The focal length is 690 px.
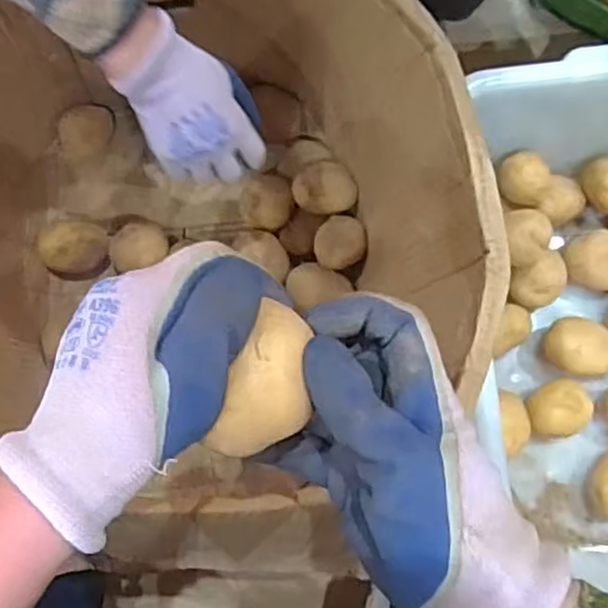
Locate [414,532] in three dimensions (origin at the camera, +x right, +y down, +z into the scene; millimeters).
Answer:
(41, 87, 265)

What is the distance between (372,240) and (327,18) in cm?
22.2

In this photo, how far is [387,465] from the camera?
0.875ft

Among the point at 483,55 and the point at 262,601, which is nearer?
the point at 262,601

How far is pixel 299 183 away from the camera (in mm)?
738

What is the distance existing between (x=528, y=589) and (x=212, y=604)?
1.768ft

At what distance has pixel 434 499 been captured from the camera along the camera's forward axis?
26.3cm

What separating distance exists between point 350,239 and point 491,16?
36.4 centimetres

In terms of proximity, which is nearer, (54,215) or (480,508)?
(480,508)

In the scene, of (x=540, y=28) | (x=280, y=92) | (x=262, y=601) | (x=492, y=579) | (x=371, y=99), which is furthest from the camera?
(x=540, y=28)

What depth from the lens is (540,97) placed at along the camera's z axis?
30.47 inches

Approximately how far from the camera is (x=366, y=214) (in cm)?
73.6

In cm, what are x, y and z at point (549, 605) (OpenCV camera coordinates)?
(8.6, 10.8, 25.6)

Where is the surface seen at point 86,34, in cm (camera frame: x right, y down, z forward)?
(-15.6, -19.3, 47.9)

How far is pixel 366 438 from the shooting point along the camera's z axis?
0.885 ft

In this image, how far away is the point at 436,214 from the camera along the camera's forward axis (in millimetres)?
592

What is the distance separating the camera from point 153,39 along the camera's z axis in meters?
0.504

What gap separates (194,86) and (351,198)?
0.252 metres

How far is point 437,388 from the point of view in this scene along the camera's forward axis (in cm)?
30.1

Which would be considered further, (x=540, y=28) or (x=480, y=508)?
(x=540, y=28)

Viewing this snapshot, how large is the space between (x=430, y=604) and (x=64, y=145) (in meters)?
0.666

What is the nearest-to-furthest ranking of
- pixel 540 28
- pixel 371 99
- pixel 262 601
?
pixel 371 99 < pixel 262 601 < pixel 540 28

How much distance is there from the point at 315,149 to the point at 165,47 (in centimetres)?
29.8
